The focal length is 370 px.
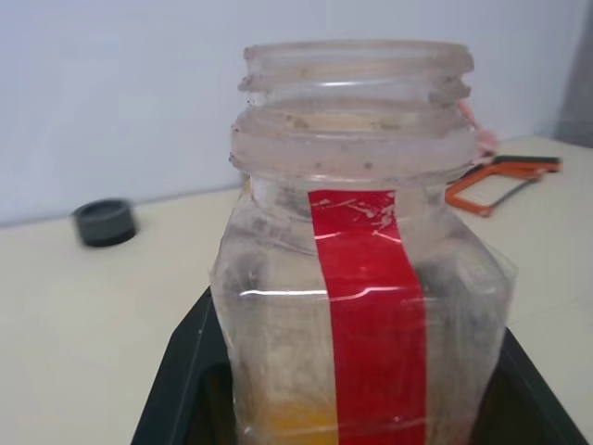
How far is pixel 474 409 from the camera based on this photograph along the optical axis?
2.57 inches

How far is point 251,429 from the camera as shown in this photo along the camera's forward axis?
0.06m

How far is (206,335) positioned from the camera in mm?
66

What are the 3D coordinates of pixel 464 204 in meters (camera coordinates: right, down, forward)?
(0.203, -0.024, 0.439)

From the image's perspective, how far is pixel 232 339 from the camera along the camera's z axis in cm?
6.3

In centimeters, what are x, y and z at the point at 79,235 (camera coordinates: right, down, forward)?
(-24.5, 1.2, 41.0)

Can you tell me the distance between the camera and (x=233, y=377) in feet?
0.21

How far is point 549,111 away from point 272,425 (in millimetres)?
958

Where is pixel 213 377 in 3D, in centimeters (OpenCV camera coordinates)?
(-1.4, 2.6, 6.1)

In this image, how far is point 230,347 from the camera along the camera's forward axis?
0.208ft

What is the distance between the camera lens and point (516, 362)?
0.07 meters

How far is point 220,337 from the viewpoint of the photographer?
0.07m

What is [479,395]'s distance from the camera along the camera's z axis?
6.5 cm
